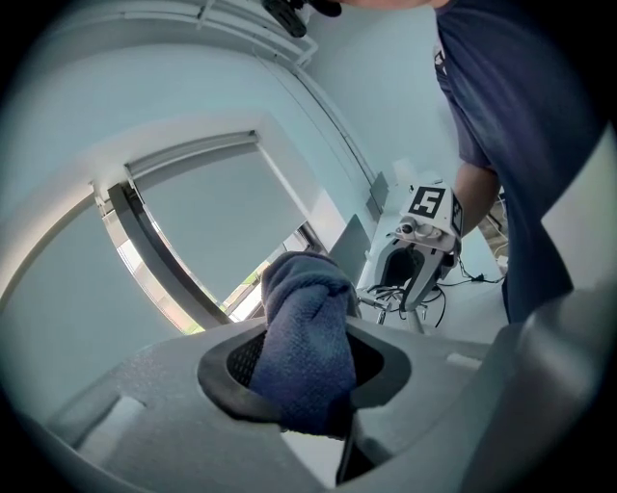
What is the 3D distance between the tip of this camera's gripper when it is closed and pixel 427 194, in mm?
239

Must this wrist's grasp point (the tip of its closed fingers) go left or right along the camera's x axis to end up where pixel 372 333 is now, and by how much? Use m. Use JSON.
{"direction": "right", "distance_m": 0.028}

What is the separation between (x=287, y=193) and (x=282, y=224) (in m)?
0.227

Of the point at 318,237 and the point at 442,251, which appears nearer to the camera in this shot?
the point at 442,251

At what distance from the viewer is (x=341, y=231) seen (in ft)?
2.948

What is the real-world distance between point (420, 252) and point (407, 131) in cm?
198.0

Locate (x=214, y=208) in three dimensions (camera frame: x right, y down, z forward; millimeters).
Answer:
(-401, -161, 556)

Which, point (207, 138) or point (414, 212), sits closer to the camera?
point (414, 212)

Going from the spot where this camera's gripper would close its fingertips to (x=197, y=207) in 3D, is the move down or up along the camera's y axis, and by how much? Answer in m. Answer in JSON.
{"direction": "up", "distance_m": 0.211}

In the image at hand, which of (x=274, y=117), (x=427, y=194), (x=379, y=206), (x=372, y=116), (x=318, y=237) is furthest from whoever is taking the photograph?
(x=372, y=116)

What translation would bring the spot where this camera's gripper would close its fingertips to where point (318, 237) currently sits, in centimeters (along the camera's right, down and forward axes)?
(6.9, -11.2, 90.5)

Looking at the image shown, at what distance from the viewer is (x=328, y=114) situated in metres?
1.315

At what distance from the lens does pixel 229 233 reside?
58.9cm

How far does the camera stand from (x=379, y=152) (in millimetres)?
1538

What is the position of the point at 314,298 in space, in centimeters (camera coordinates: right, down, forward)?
(0.4, 3.0, 7.9)

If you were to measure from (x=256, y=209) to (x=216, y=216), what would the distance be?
20.7cm

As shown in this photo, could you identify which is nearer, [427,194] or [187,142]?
[427,194]

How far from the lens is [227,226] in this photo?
23.02 inches

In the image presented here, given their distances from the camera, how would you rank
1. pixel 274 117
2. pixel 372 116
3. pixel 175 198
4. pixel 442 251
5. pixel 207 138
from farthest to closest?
pixel 372 116 → pixel 274 117 → pixel 207 138 → pixel 175 198 → pixel 442 251

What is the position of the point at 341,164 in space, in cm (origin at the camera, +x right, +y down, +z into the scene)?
(29.5, -70.7, 114.6)

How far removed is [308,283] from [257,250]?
62.7 cm

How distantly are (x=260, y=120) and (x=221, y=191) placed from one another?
0.517 meters

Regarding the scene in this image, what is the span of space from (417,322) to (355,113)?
2152 mm

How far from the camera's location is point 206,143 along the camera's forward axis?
533mm

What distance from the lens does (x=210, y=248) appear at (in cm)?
52.1

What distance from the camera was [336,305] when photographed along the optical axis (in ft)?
0.272

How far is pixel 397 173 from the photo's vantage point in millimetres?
942
